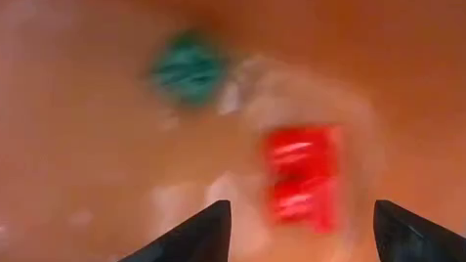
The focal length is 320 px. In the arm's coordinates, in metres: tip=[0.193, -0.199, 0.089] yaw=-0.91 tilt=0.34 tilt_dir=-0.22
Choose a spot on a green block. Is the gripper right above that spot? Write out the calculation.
Green block: pixel (188, 65)
Going straight down, the gripper lands at: (253, 171)
Error right in the picture ≈ -0.037 m
Error up in the picture ≈ 0.064 m
Picture right, in the arm's axes = (cos(yaw), sin(yaw)) = (cos(-0.91), sin(-0.91)) = (0.614, -0.790)
Picture up, in the arm's axes = (-sin(yaw), cos(yaw)) = (0.790, 0.614)
Move = error right × picture right + error up × picture up = -0.037 × (0.614, -0.790) + 0.064 × (0.790, 0.614) = (0.028, 0.069) m
Target = tip + move = (0.193, -0.199) + (0.028, 0.069) = (0.221, -0.130) m
Length of the move = √(0.028² + 0.069²) = 0.074 m
Lined up (within 0.02 m)? 0.074 ≥ 0.02, so no
